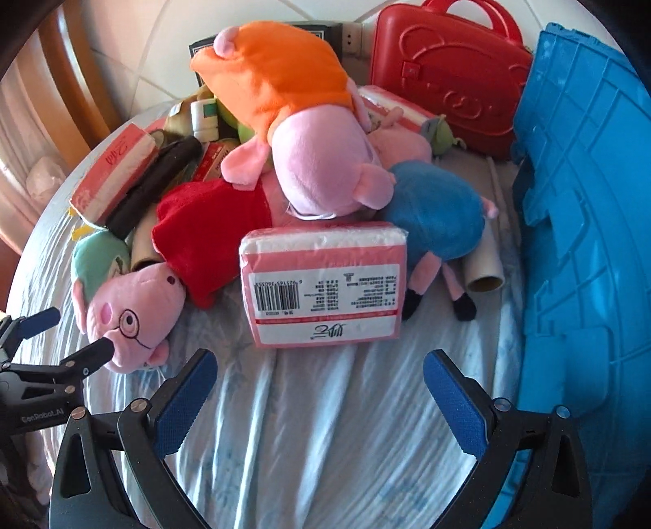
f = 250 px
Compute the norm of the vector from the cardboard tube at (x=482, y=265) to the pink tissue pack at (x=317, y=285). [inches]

Roughly 6 inches in a straight line.

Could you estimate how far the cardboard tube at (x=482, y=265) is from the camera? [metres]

The depth is 0.21 metres.

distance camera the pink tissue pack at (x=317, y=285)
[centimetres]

Somewhere near 17 centimetres.

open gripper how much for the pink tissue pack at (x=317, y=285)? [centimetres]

Around 11 centimetres across.

